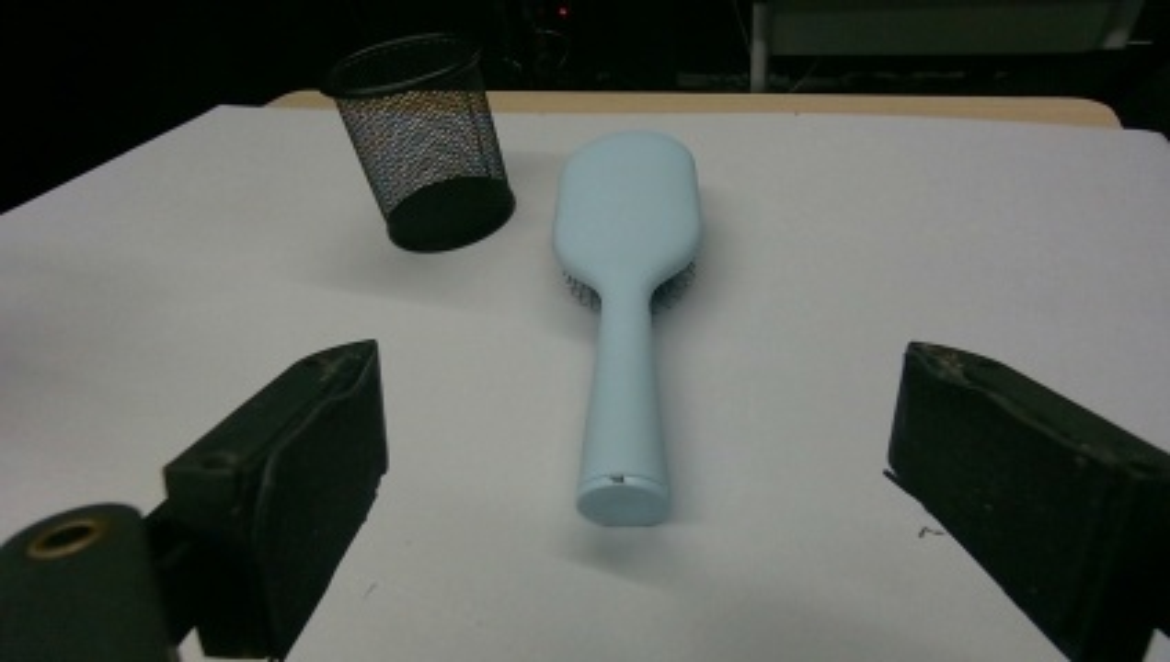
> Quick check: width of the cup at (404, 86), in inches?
In reality, the cup at (404, 86) is 3 in wide.
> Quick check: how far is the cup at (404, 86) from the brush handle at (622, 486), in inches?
The segment joining the cup at (404, 86) and the brush handle at (622, 486) has a length of 9 in.
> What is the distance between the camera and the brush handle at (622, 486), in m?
Relative to the camera, the brush handle at (622, 486) sits at a depth of 0.18 m.
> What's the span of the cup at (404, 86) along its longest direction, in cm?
The longest visible dimension of the cup at (404, 86) is 13 cm.
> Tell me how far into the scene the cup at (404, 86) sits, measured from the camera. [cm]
The cup at (404, 86) has a depth from the camera of 29 cm.
